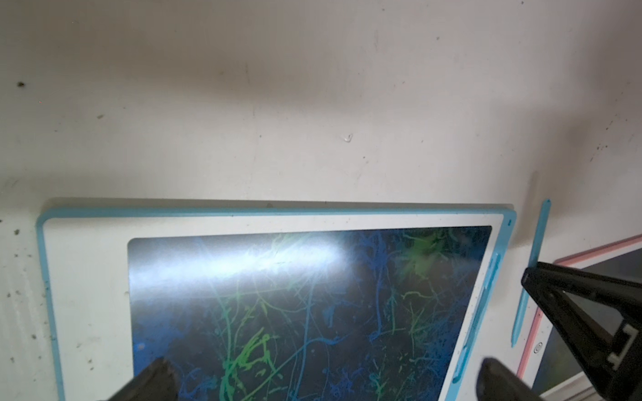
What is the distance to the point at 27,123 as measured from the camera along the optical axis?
0.367 feet

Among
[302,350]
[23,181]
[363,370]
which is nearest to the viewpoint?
[23,181]

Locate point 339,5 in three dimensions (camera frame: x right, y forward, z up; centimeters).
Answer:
(0.8, 14.2, 8.5)

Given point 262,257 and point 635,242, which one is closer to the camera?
point 262,257

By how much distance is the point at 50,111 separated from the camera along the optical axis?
0.11 m

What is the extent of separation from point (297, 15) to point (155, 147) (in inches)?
3.21

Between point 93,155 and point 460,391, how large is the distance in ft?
1.12

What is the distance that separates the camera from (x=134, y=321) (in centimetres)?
14.7

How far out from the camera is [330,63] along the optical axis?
148mm

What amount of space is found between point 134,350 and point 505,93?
257mm

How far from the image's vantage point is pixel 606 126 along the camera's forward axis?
257mm

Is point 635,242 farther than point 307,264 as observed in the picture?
Yes

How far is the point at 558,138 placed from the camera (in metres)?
0.24

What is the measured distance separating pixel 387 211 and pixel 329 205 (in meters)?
0.04

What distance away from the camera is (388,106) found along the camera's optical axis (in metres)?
0.17

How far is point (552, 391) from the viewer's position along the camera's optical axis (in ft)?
1.28

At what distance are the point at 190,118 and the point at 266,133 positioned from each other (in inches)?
1.32

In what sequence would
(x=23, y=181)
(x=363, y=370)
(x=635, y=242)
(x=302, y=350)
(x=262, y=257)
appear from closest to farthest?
(x=23, y=181), (x=262, y=257), (x=302, y=350), (x=363, y=370), (x=635, y=242)

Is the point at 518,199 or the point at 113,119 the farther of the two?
the point at 518,199

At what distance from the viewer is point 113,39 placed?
0.11 metres

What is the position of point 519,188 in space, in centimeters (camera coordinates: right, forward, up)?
(15.5, 23.6, 0.9)

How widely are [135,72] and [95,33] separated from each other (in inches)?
0.63

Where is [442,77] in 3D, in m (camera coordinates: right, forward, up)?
(0.071, 0.177, 0.067)
